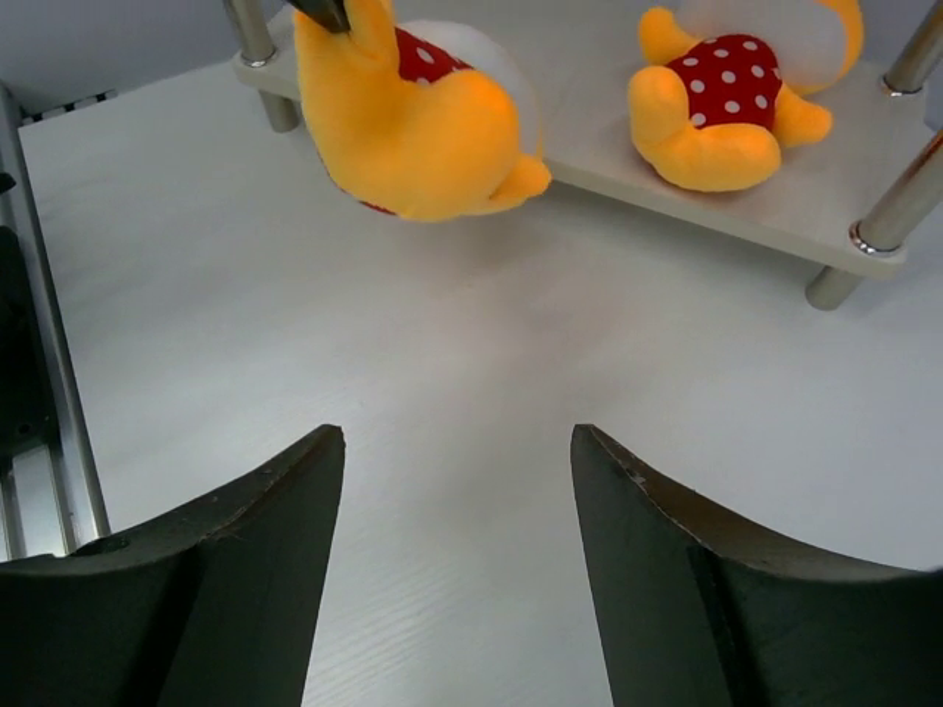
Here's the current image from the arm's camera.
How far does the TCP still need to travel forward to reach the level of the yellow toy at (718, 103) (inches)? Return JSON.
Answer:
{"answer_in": 9.7}
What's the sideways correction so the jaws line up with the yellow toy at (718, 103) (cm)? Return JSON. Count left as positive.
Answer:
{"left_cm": -14.8}
